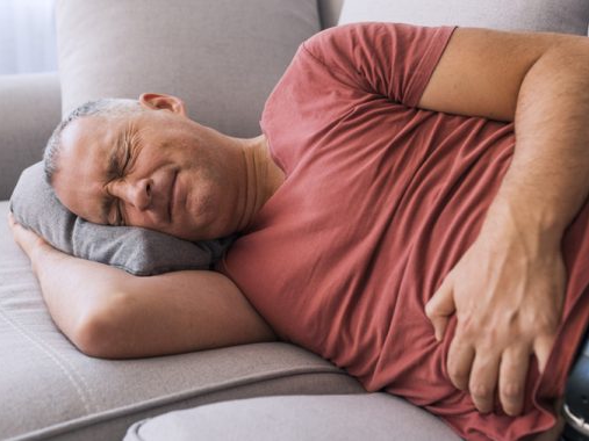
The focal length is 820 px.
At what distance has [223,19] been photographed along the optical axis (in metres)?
2.01

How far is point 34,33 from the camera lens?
284 centimetres

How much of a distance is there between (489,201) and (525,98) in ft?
0.55

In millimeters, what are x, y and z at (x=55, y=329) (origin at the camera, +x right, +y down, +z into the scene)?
(-389, 177, 1331)

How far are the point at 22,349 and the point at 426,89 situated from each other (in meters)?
0.74

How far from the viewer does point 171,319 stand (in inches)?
49.4

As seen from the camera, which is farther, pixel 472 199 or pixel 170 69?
pixel 170 69

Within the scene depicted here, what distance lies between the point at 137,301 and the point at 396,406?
1.38ft

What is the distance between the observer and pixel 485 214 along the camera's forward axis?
1.18 meters

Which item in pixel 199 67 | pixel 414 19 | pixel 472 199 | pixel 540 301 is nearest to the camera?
pixel 540 301

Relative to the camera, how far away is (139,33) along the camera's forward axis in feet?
6.36

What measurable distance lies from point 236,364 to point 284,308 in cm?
13

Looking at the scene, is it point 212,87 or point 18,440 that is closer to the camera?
point 18,440

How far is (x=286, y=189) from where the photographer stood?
1.37 meters

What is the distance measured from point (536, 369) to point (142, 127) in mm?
779

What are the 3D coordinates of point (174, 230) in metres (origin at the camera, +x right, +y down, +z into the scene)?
(-0.21, 0.02, 1.41)

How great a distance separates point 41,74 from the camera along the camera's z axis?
2.17 m

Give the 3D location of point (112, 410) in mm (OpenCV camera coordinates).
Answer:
(-247, 258, 1110)

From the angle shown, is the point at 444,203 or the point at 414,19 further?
the point at 414,19

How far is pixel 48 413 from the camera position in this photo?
3.55ft

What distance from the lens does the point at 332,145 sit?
1.34 m

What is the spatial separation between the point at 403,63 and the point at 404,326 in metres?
0.44

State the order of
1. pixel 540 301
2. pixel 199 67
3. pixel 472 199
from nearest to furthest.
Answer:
1. pixel 540 301
2. pixel 472 199
3. pixel 199 67
